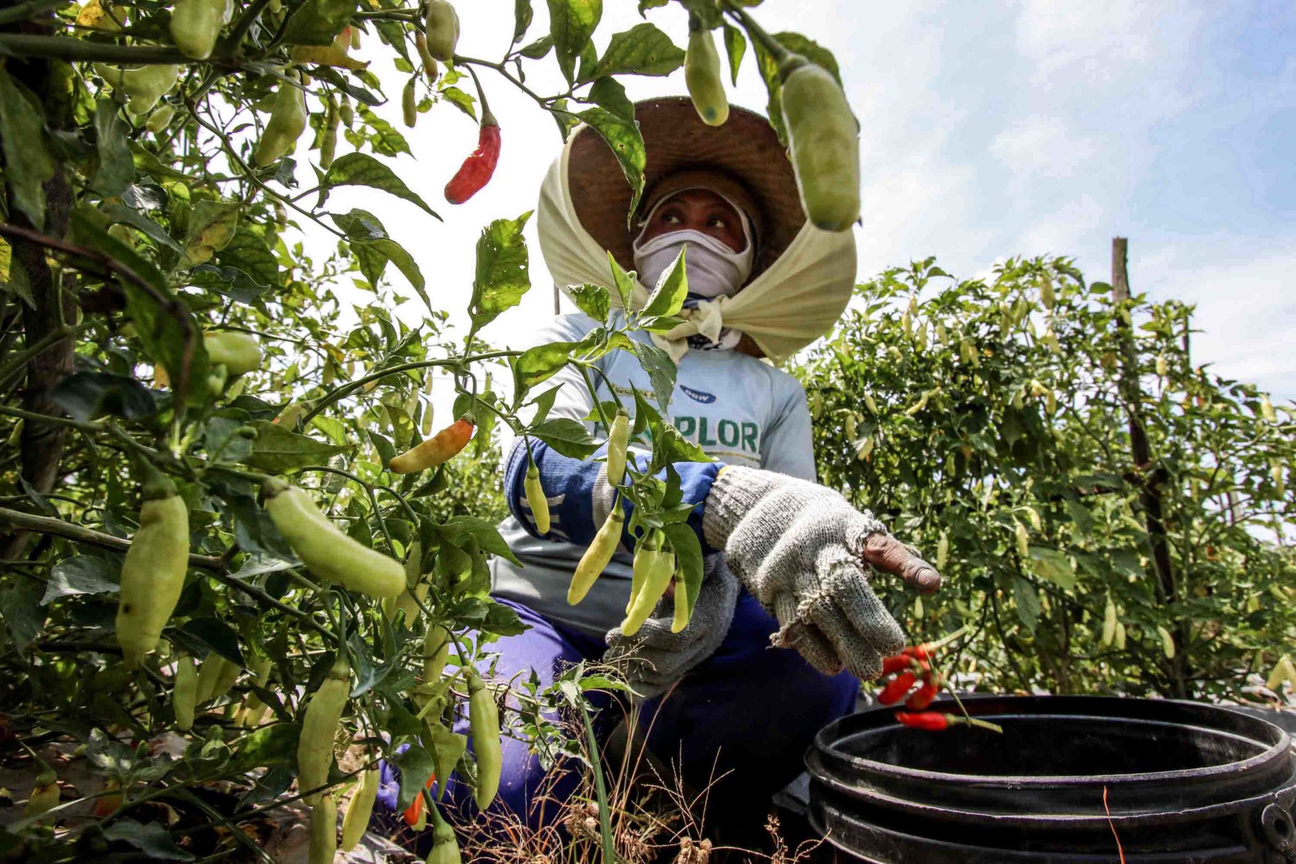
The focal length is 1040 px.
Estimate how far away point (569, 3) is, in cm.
44.1
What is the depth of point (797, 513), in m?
0.744
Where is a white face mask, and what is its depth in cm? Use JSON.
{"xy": [697, 259], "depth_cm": 122.8}
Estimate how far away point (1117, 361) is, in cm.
133.2
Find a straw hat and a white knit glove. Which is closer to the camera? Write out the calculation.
Straw hat: pixel (682, 166), depth ≈ 132.9 cm
White knit glove: pixel (812, 565), depth ≈ 72.0 cm
Comparison: 72.0 < 132.9
Answer: white knit glove
